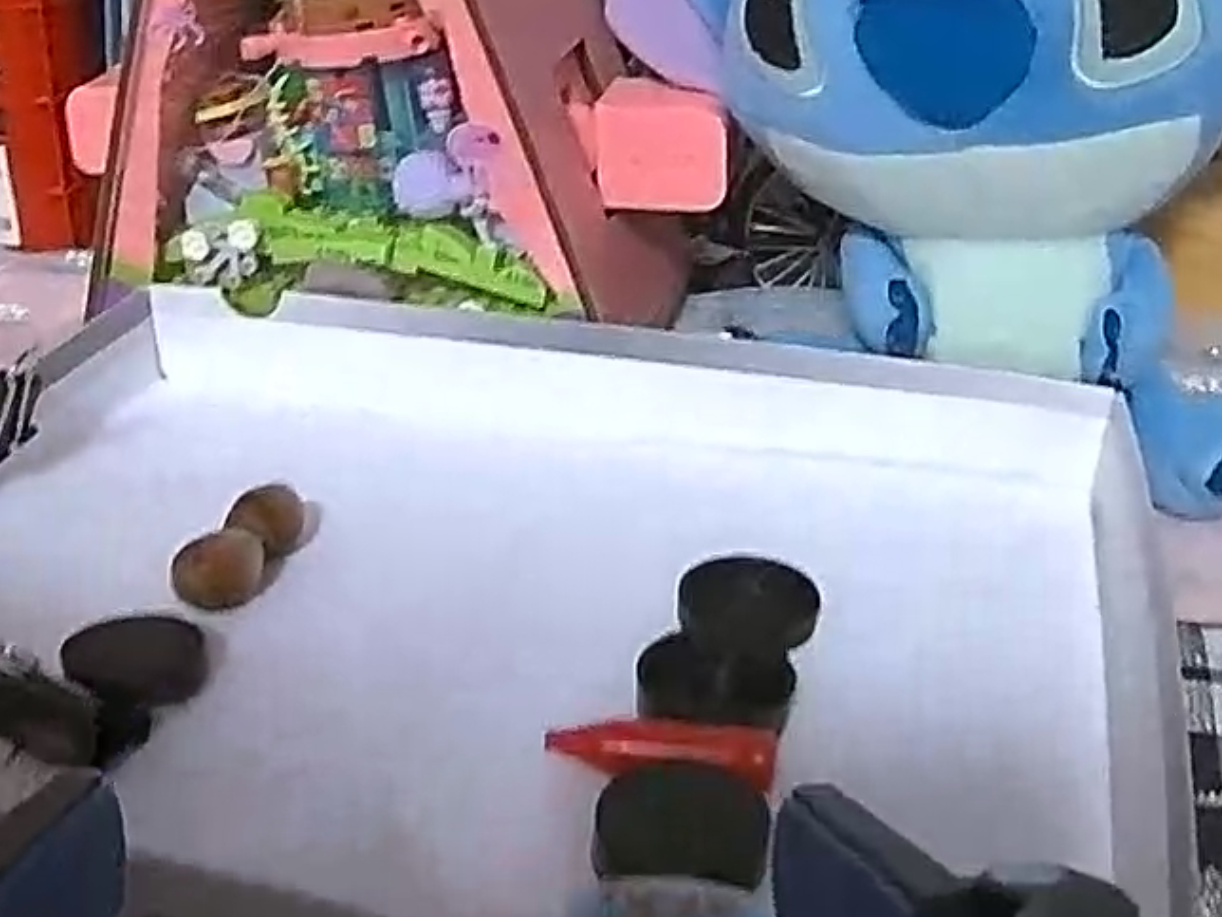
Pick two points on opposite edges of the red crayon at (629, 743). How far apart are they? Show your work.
Real size ≈ 4.6 cm
Endpoints: (550, 732), (775, 764)
Size in the image = √((775 − 550)² + (764 − 732)²) = 227 px
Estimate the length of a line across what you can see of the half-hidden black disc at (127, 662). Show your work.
Real size ≈ 3.4 cm
Endpoints: (59, 662), (209, 662)
Size in the image = 209 − 59 = 150 px
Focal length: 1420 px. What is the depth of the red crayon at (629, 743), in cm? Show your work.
Distance from the camera = focal length × real size / size in the image = 1420 × 4.6 / 227 = 28.8 cm
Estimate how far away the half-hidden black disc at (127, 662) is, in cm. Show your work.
Distance from the camera = focal length × real size / size in the image = 1420 × 3.4 / 150 = 32.2 cm
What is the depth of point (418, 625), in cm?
32.8
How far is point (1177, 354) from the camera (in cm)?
42.3
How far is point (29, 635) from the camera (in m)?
0.325
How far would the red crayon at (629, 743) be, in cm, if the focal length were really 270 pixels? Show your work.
Distance from the camera = focal length × real size / size in the image = 270 × 4.6 / 227 = 5.5 cm
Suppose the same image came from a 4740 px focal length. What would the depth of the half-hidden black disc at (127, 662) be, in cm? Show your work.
Distance from the camera = focal length × real size / size in the image = 4740 × 3.4 / 150 = 107.4 cm
